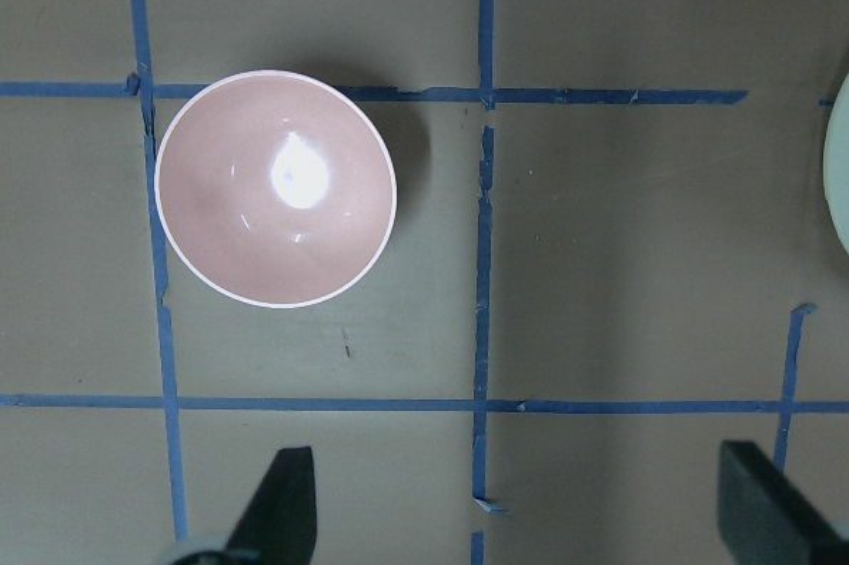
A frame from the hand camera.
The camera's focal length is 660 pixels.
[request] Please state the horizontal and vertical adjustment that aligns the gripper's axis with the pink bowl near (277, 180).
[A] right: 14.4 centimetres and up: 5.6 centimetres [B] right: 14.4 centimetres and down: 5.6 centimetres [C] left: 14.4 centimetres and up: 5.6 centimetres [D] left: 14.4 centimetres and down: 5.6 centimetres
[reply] C
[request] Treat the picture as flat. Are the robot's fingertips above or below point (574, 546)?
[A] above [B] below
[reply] A
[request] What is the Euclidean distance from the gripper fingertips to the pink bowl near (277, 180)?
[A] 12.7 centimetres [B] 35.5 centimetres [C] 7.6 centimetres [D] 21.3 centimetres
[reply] B
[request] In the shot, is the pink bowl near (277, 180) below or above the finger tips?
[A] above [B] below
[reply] A
